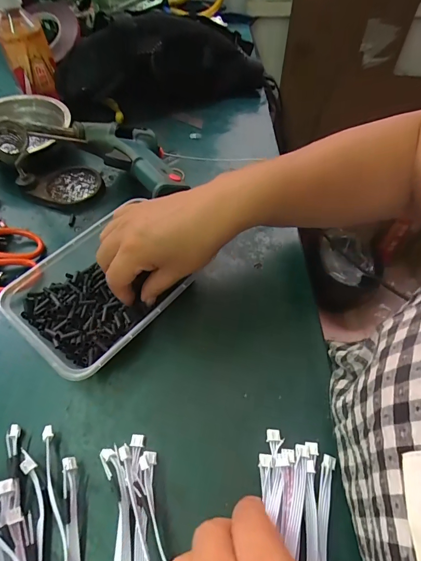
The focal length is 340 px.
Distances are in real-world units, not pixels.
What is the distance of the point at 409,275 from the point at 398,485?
1077 mm

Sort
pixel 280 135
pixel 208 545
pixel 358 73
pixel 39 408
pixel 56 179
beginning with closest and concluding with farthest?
pixel 208 545, pixel 39 408, pixel 56 179, pixel 358 73, pixel 280 135

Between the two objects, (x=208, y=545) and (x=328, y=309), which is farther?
(x=328, y=309)

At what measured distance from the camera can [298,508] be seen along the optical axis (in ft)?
0.725

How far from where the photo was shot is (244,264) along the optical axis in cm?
35.1

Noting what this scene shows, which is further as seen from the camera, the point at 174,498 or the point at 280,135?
the point at 280,135

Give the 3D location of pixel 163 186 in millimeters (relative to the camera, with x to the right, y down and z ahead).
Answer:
(-46, -91, 334)

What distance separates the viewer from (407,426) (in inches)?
6.08

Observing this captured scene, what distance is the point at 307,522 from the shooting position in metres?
0.220

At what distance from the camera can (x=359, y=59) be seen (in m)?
0.651

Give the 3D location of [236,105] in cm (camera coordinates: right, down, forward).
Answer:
(3.7, -24.9, 49.1)

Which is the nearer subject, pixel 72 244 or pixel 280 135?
pixel 72 244

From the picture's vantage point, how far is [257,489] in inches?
9.23

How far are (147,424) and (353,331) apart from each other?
985 mm

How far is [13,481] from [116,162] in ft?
0.957

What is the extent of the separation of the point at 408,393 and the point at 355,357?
89mm

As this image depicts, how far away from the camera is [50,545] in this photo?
0.218 m

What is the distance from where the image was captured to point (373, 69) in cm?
66.2

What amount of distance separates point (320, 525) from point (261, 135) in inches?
17.16

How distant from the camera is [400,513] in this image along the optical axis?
0.480ft

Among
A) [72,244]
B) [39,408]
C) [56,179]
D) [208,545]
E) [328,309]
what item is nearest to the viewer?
[208,545]

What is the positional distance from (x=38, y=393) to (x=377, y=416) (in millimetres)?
247

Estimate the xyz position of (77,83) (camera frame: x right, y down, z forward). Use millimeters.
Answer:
(-184, -272, 477)
